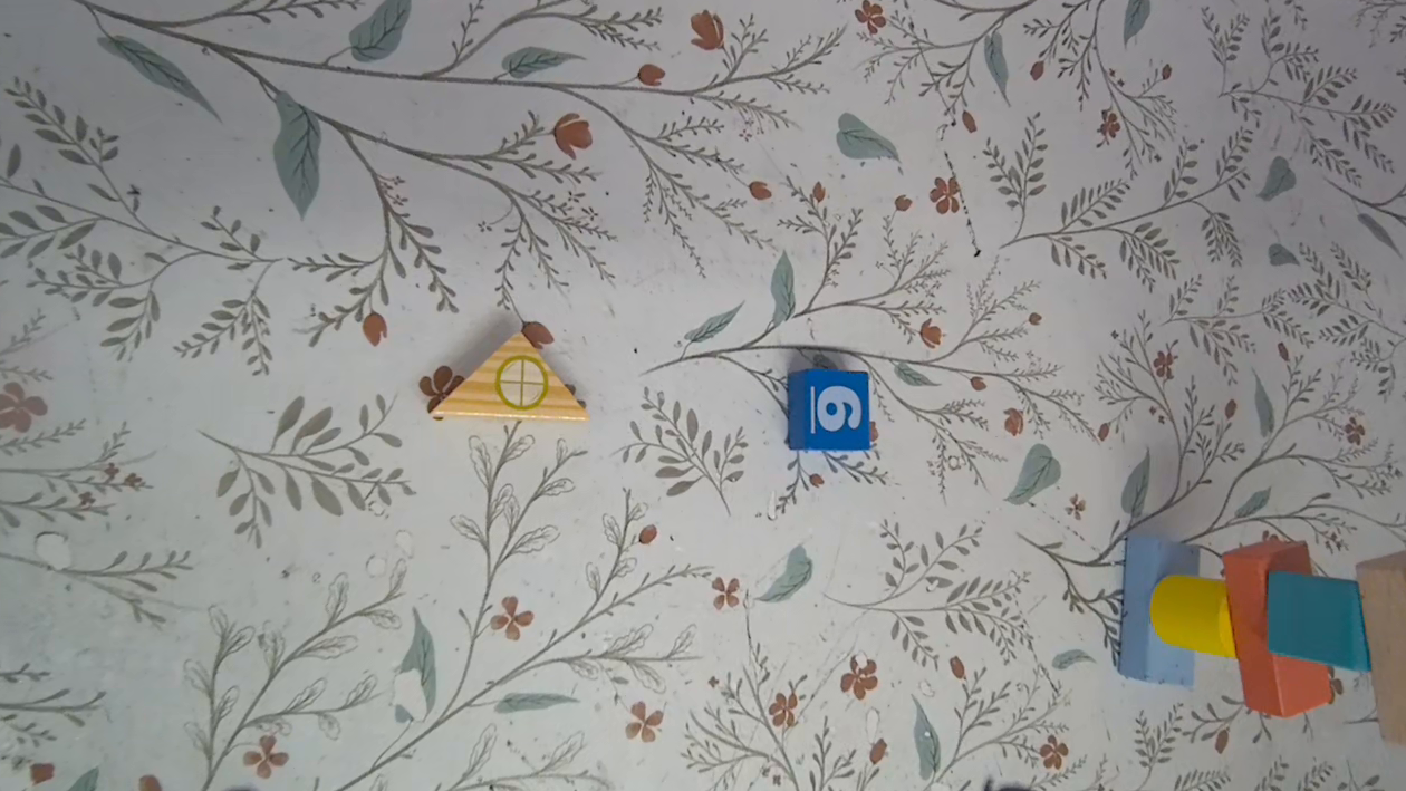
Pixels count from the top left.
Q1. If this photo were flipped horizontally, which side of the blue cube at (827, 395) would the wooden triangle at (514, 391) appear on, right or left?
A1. Right

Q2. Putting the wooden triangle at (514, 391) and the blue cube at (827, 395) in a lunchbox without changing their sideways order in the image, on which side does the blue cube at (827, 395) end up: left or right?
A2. Right

